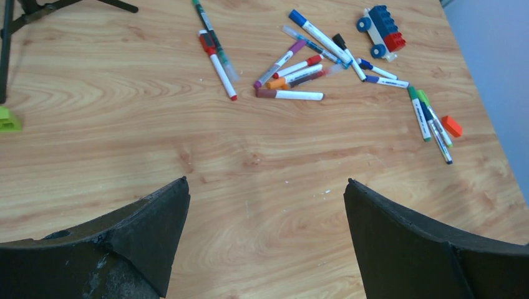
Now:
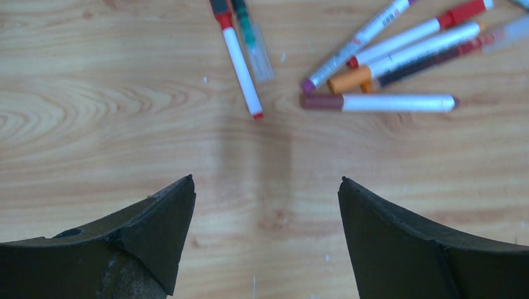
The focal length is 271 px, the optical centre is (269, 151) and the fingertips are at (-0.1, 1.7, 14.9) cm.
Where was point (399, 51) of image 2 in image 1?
[294, 72]
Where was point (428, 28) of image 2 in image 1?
[303, 64]
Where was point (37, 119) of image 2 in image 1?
[80, 96]
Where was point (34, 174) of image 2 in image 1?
[71, 135]
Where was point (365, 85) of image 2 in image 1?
[283, 86]
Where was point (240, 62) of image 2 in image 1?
[222, 70]
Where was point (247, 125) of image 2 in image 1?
[228, 104]
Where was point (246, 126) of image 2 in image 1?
[227, 105]
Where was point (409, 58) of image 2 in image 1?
[299, 75]
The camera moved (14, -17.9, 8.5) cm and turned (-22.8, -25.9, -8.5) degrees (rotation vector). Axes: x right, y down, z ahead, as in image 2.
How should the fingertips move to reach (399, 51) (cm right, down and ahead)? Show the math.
In image 1: (294, 72)
Lens distortion: small
Corrected for the turn = (294, 72) rotated by (22.8, 25.9, 8.5) degrees = (491, -86)
Disparity in y = -86 − 51 = -137 px
Pixels from centre = -86 − 151 = -237 px
Depth = (focal length × move down − pixels from centre × move ahead) / disparity = (271 × (-17.9) − (-237) × 8.5) / (-137) = (-4850.9 − (-2014.5)) / (-137) = -2836.4 / (-137) = 20.7 cm
Right of the camera ≈ 10.1 cm
Down from the camera ≈ -7.8 cm
From the fingertips = (right, down, depth) − fingertips = (10.1, -7.8, 20.7) − (-0.1, 1.7, 14.9) = (10.2, -9.5, 5.8) cm
Between the fingers? no
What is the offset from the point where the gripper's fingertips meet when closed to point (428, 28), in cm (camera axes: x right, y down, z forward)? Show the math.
In image 1: (303, 64)
Lens distortion: small
Corrected for the turn = (303, 64) rotated by (22.8, 25.9, 8.5) degrees = (513, -103)
Disparity in y = -103 − 28 = -131 px
Pixels from centre = -103 − 151 = -254 px
Depth = (focal length × move down − pixels from centre × move ahead) / disparity = (271 × (-17.9) − (-254) × 8.5) / (-131) = (-4850.9 − (-2159)) / (-131) = -2691.9 / (-131) = 20.5 cm
Right of the camera ≈ 12.2 cm
Down from the camera ≈ -9.5 cm
From the fingertips = (right, down, depth) − fingertips = (12.2, -9.5, 20.5) − (-0.1, 1.7, 14.9) = (12.3, -11.2, 5.6) cm
Between the fingers? no
